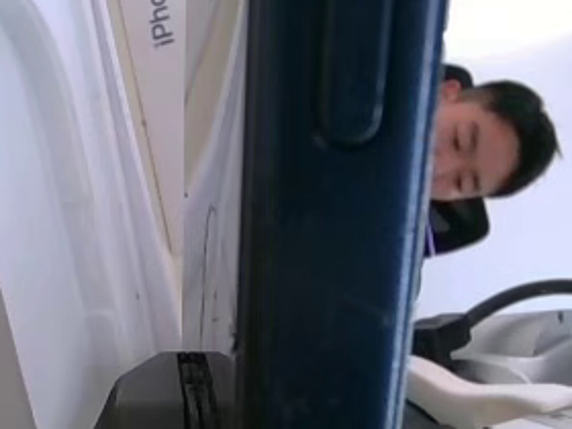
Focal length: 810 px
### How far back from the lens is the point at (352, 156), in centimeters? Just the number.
5.7

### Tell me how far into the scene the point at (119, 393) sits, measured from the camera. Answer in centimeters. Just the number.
7.4

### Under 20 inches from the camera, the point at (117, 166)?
Yep

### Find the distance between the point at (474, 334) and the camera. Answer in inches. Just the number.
10.7

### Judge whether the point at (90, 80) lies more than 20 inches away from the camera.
Nope

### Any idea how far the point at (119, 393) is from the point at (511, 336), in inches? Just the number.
8.2

